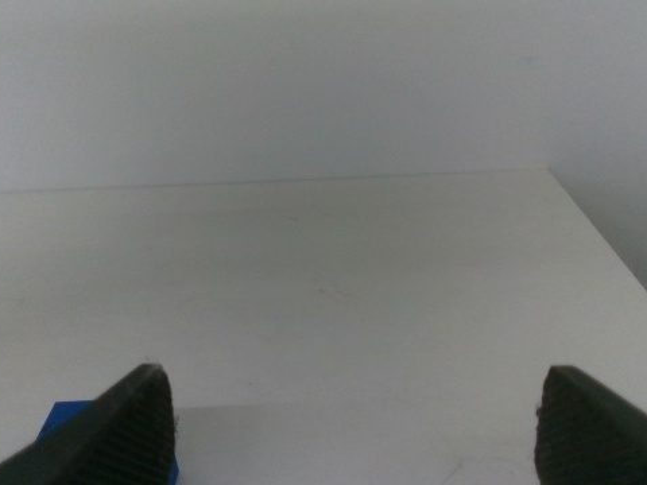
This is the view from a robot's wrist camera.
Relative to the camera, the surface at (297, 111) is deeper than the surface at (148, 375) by 21 inches.
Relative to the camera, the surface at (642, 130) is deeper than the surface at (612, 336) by 9 inches.
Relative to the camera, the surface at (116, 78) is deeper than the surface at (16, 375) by 8 inches.
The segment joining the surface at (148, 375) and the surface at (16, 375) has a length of 14 inches.
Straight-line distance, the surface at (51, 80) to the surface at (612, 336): 22 inches.
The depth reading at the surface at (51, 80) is 24 inches.
